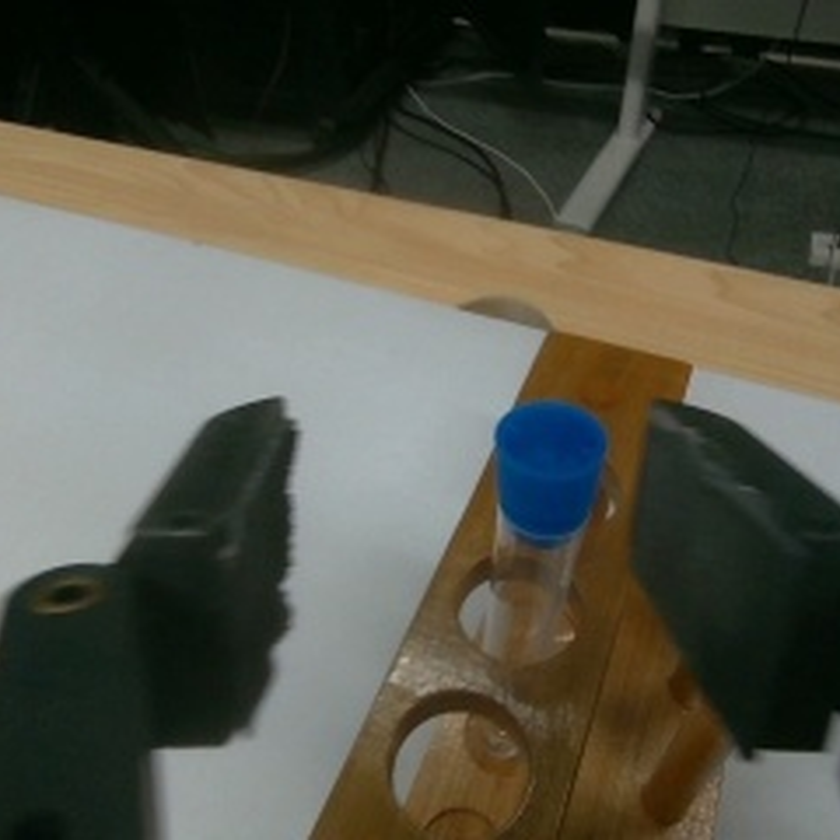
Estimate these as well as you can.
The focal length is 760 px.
the blue cap width across: 1.5 cm
range to the blue cap: 11.3 cm
